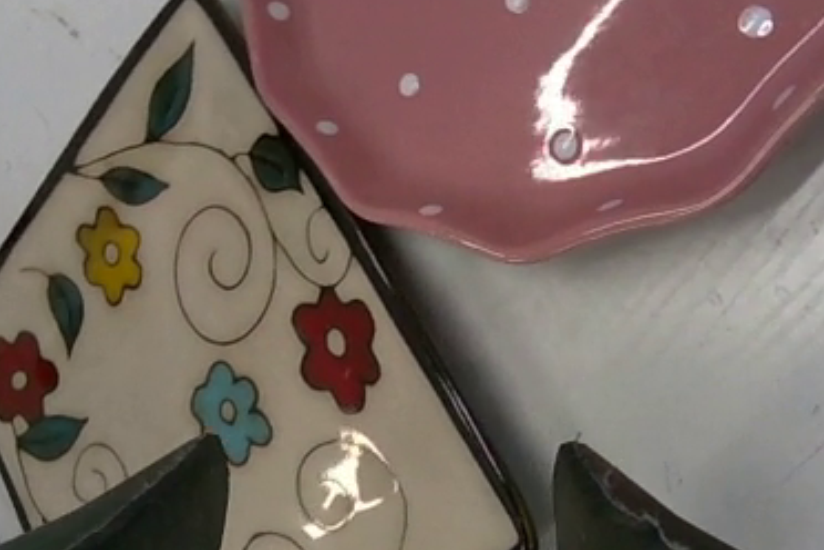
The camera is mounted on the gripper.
Prompt: Is the end effector positioned to the left of the patterned square plate at <182, 289>? Yes or no?
Response: No.

Prompt: The pink dotted plate at <541, 38> stays where it is. Does the patterned square plate at <182, 289> need to move up or down in the image to get there?
Response: Up.

Prompt: The pink dotted plate at <541, 38> stays where it is. Does the patterned square plate at <182, 289> need to be moved left or right to reach it?
Response: Right.

